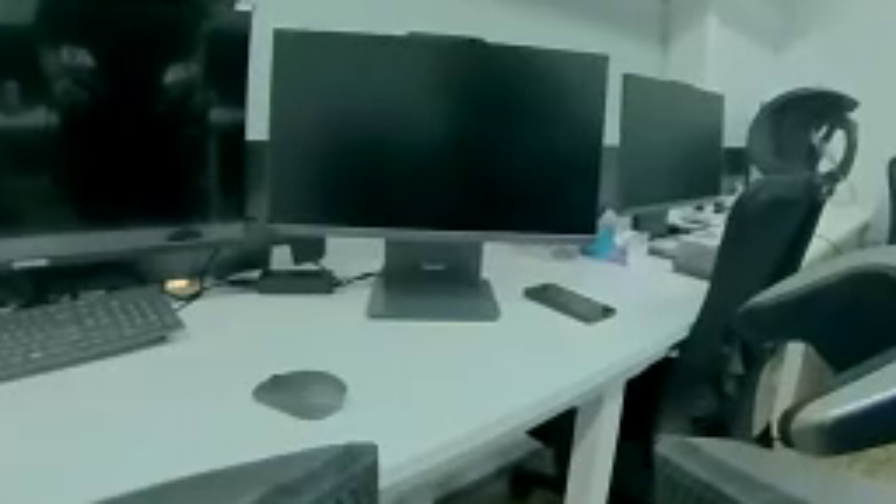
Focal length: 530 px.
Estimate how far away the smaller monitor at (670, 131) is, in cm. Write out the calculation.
Physical size: about 31.5 cm
Edges: (670, 82), (670, 204)
Size in pixels = 204 - 82 = 122 px
Depth = focal length * physical size / size in pixels = 530 * 31.5 / 122 = 136.8 cm
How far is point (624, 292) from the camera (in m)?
1.005
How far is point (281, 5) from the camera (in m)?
1.132
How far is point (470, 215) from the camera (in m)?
0.849
